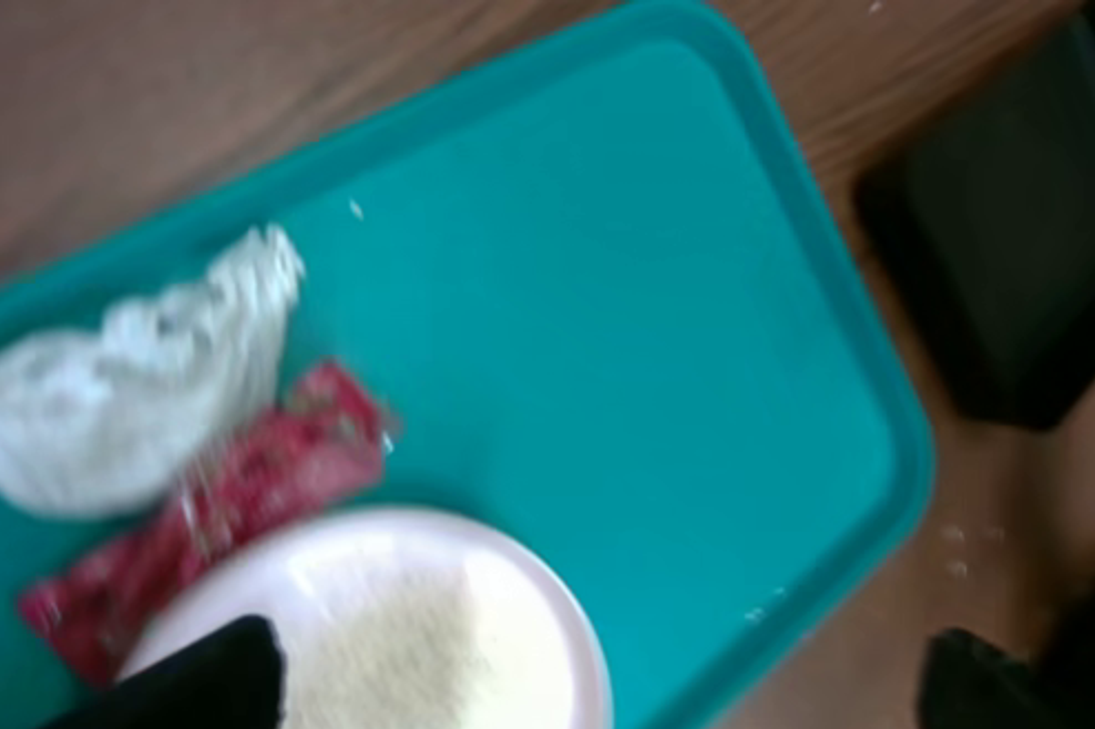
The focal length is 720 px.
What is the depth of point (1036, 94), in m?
0.462
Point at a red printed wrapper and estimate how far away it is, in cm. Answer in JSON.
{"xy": [300, 457], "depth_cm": 25.3}
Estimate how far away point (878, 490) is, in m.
0.404
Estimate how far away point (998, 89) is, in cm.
44.6
